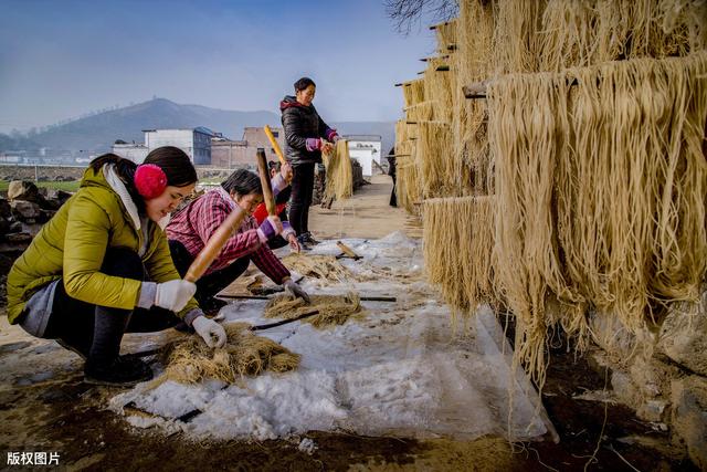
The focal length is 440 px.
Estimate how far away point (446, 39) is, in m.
4.934
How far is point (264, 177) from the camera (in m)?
2.365
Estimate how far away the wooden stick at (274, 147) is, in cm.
283.0
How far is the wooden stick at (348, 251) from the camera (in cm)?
555.1
